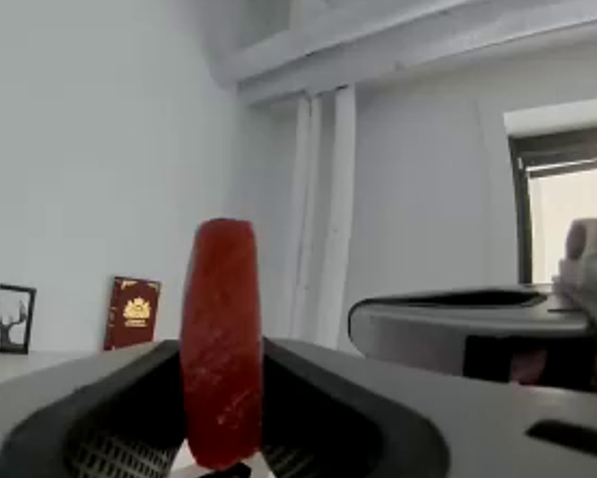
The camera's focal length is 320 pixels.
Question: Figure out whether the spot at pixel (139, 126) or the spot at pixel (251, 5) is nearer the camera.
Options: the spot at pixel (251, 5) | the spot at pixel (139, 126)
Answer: the spot at pixel (139, 126)

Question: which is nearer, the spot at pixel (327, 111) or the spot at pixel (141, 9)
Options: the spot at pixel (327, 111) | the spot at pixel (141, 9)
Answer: the spot at pixel (141, 9)

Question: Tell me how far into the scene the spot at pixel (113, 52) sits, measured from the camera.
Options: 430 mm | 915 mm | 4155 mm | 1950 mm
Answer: 915 mm

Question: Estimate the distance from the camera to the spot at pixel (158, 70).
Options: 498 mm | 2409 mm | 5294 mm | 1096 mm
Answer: 1096 mm

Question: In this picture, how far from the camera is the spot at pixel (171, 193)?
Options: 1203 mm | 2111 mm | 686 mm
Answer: 1203 mm

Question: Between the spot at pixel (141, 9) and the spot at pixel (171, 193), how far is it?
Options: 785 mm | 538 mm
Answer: 785 mm

